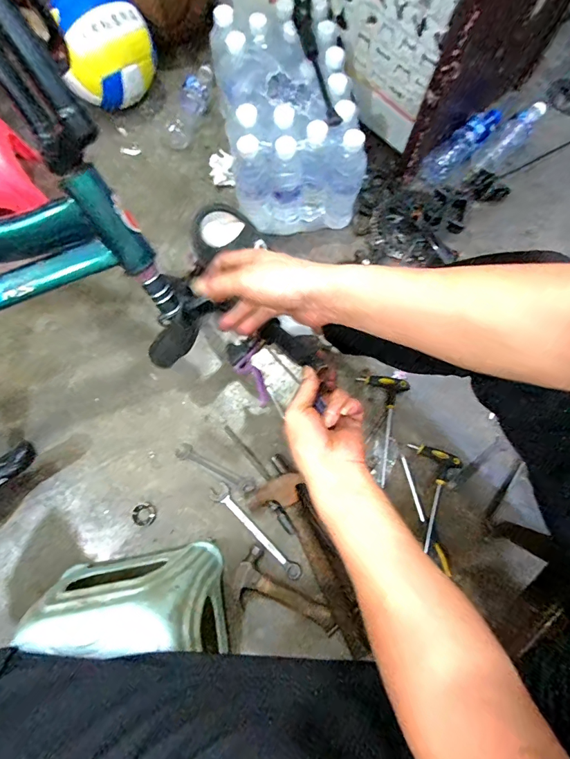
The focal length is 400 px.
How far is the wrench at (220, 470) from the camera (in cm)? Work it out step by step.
Opposite edges: (177, 448), (253, 491)
True size across the line of sight ≈ 16.1 cm
Size in pixels = √((253 - 177)² + (491 - 448)²) = 87 px
Distance from the camera = focal length · true size / size in pixels = 400 · 16.1 / 87 = 74.0 cm
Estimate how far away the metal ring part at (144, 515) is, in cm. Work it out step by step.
Opposite edges: (131, 514), (157, 514)
True size across the line of sight ≈ 4.7 cm
Size in pixels = 157 - 131 = 26 px
Distance from the camera = focal length · true size / size in pixels = 400 · 4.7 / 26 = 72.3 cm
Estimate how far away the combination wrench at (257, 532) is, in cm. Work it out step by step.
Opposite edges: (217, 490), (300, 577)
True size across the line of sight ≈ 21.2 cm
Size in pixels = √((300 - 217)² + (577 - 490)²) = 120 px
Distance from the camera = focal length · true size / size in pixels = 400 · 21.2 / 120 = 70.7 cm
